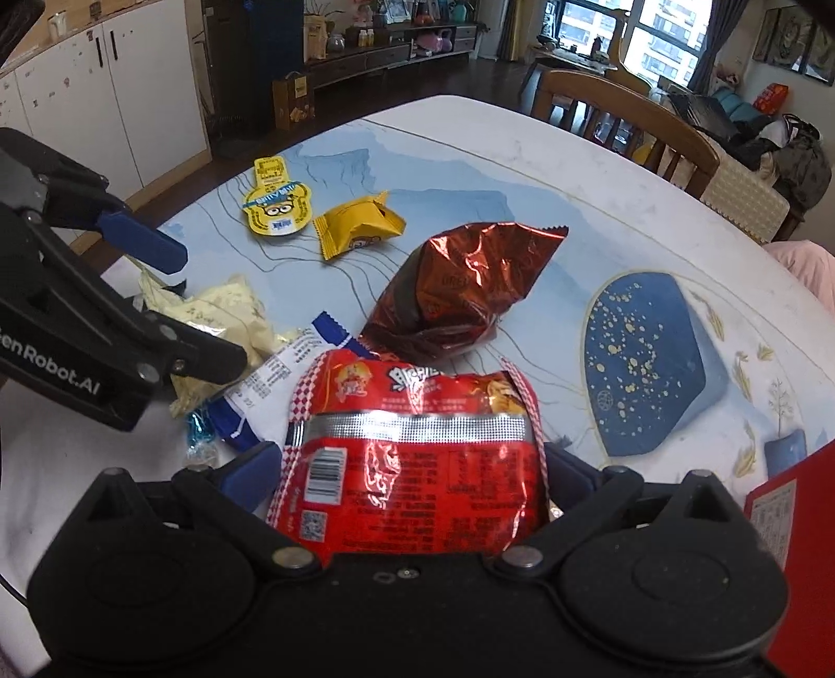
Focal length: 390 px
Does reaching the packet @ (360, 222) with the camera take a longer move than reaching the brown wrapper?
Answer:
yes
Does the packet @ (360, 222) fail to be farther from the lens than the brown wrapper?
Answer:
no
